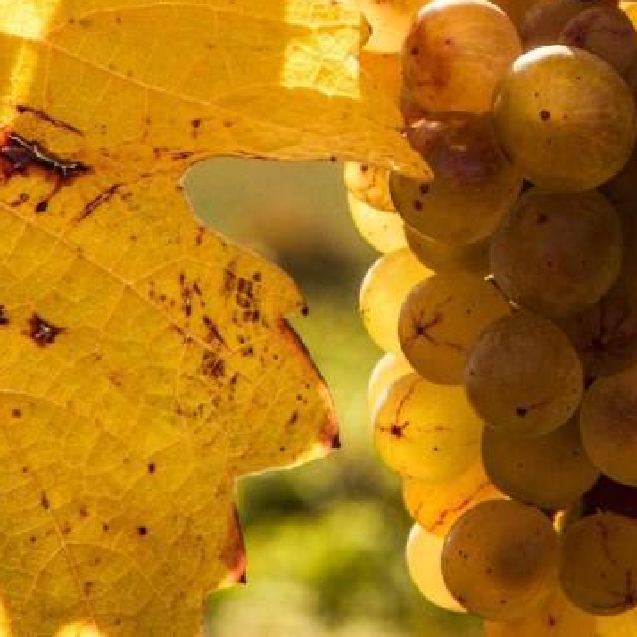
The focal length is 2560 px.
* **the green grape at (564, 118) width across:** 1.5 centimetres.
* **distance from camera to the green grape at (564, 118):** 25.0 centimetres.
